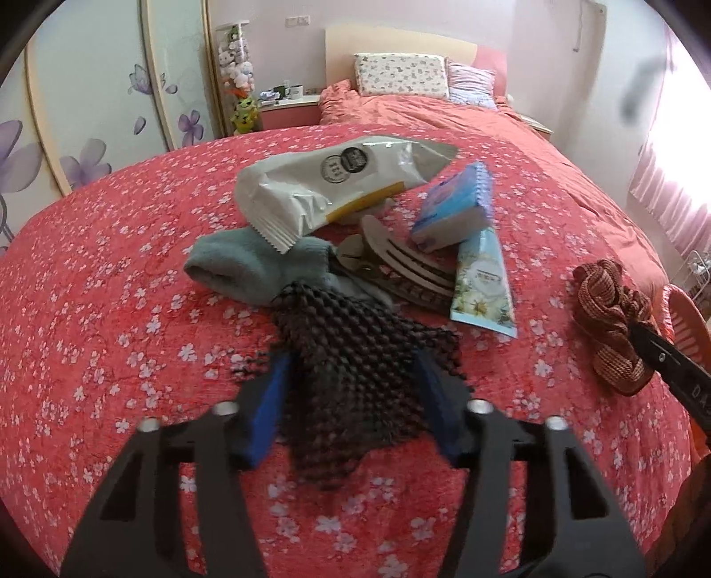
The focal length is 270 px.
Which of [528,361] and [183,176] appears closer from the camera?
[528,361]

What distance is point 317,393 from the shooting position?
0.337 feet

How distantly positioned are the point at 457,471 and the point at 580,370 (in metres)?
0.104

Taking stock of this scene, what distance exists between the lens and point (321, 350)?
0.365 feet

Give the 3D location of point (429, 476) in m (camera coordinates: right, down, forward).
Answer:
(0.033, 0.081, 0.097)

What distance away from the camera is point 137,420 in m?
0.101

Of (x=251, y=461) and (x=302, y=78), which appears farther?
(x=302, y=78)

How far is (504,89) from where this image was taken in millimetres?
1584

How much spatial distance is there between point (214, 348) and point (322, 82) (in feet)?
7.243

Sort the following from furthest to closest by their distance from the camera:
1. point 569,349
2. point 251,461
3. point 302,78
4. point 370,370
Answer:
1. point 302,78
2. point 569,349
3. point 370,370
4. point 251,461

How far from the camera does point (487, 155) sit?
1.004 ft

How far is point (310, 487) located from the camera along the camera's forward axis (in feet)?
0.307

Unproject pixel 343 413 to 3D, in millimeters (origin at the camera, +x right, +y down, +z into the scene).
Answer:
(-5, 48, 101)

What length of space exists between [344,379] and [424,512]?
71 millimetres

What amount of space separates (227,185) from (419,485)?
0.286 meters

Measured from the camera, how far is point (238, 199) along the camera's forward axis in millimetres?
157

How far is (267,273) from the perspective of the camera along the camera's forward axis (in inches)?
5.32

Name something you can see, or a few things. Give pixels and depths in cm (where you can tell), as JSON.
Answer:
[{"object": "silver snack wrapper", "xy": [329, 182], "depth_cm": 14.9}, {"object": "blue tissue pack", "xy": [458, 209], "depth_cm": 14.7}, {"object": "grey-green sock", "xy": [253, 267], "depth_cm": 13.6}, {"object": "red flowered bedspread", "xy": [111, 276]}, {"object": "bunched black mesh mat", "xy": [356, 356]}, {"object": "brown hair clip", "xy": [400, 271], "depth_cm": 13.4}]
